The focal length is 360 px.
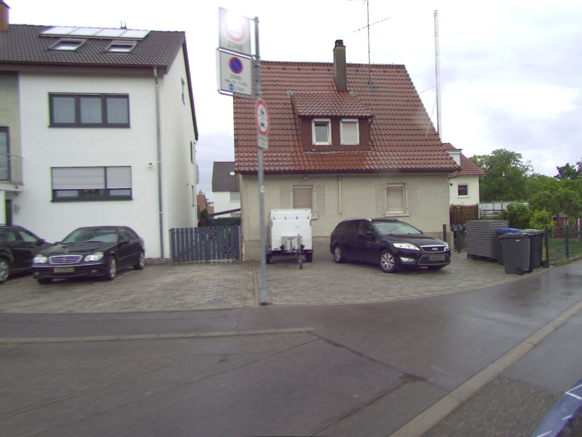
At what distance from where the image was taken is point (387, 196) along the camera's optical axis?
50.7 ft

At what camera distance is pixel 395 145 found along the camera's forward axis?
16.3m

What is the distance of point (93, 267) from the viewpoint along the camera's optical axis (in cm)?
856

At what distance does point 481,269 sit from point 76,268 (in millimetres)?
10549

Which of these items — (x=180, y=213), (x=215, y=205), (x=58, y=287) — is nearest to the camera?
(x=58, y=287)

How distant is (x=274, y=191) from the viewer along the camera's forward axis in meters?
14.7

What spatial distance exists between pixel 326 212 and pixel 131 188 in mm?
7854

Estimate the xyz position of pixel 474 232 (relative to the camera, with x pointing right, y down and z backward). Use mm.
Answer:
(6284, 453, -12447)

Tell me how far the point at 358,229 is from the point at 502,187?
81.6 meters

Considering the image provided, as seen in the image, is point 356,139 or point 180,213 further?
point 180,213

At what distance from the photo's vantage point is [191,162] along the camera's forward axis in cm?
2312

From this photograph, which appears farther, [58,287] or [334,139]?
[334,139]

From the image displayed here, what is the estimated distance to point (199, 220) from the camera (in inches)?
1158

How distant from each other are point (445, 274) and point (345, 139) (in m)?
8.31

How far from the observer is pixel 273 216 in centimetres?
1181

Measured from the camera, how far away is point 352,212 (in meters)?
15.2

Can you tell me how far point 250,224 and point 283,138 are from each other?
13.1 feet

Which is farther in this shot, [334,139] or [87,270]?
[334,139]

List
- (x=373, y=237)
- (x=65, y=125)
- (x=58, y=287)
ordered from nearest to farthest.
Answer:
(x=58, y=287) → (x=373, y=237) → (x=65, y=125)

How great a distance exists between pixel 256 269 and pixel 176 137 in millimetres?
9258

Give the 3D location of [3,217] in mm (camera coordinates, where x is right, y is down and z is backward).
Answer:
(-9970, -36, -12412)

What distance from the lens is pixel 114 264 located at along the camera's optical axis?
9.41 meters

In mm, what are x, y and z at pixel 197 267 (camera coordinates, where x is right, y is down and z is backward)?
(-3150, 1570, -12156)
